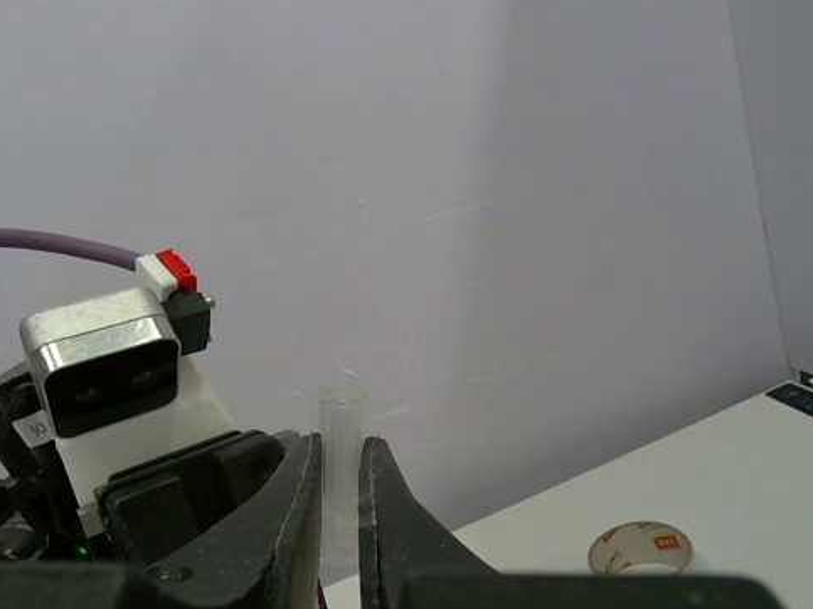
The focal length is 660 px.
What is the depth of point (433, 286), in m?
0.70
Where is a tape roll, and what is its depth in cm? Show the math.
Pixel: (643, 547)
Edges: (589, 549), (690, 546)
Size in the image = sqrt((690 - 589)**2 + (549 - 546)**2) = 101 px
Real size ~ 8.2 cm
Distance from the camera = focal length * real size / size in the image = 660 * 8.2 / 101 = 53.6 cm
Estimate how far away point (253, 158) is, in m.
0.63
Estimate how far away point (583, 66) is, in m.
0.65
